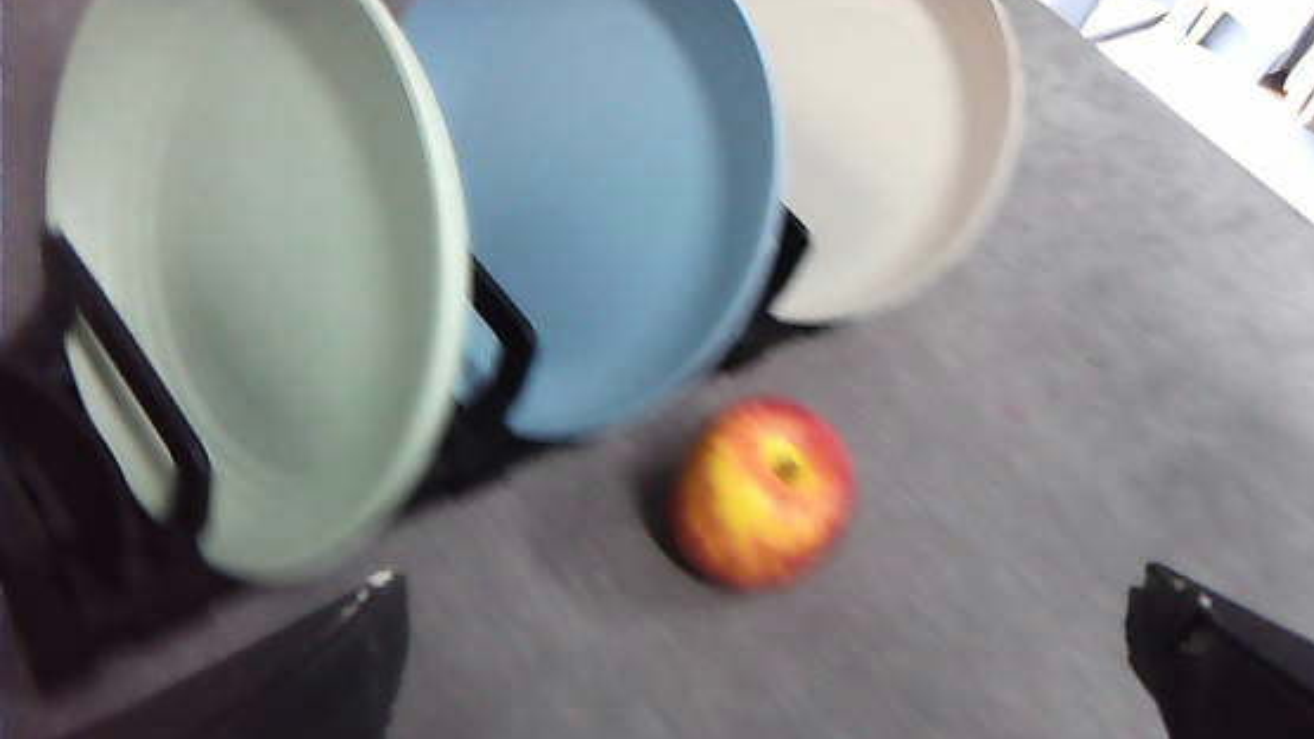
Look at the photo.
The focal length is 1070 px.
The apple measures 68 millimetres across.
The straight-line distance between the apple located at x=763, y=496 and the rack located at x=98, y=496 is 225 millimetres.
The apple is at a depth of 410 millimetres.
